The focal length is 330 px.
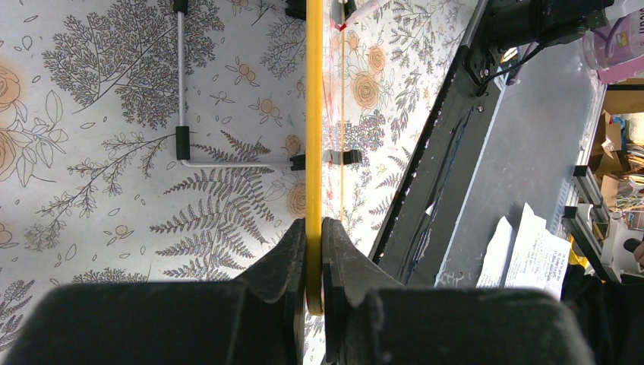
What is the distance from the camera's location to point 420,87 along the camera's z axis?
0.430m

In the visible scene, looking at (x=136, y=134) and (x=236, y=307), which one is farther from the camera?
(x=136, y=134)

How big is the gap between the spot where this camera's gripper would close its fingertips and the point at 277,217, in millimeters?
170

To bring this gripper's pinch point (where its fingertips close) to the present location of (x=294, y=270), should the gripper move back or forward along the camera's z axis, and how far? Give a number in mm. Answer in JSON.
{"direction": "back", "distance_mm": 65}

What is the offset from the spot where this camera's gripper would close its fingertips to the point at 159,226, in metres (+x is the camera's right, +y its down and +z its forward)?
(-0.125, 0.013, 0.104)

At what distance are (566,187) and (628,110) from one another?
2.804m

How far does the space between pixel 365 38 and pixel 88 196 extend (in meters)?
0.310

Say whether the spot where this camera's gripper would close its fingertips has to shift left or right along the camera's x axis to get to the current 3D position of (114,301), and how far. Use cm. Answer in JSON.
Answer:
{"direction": "left", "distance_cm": 1.9}

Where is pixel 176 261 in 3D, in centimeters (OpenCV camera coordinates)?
(-11.9, 6.1, 26.2)

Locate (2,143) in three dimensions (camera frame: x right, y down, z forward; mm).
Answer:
(-198, -26, 199)

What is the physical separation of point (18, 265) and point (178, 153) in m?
0.120

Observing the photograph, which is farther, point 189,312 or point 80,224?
point 80,224

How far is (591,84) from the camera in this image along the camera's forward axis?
82.5cm

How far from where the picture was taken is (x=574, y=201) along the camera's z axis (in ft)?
2.587

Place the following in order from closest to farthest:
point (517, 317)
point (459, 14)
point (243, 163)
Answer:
1. point (517, 317)
2. point (243, 163)
3. point (459, 14)

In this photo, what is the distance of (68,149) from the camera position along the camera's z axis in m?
0.218

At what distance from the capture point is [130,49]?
236 millimetres

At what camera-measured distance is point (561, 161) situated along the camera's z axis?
730 millimetres

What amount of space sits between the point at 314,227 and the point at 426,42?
40.4 cm

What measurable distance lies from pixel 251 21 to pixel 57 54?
147 millimetres

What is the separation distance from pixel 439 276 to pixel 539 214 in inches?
13.73

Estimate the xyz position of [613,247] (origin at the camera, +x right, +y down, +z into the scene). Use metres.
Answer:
(0.782, 0.166, 0.872)

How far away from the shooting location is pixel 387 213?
1.324 ft

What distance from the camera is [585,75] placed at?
2.613 ft

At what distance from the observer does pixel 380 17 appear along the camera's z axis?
0.380m

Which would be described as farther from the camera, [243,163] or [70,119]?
[243,163]

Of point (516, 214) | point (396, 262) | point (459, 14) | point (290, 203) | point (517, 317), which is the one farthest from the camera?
point (516, 214)
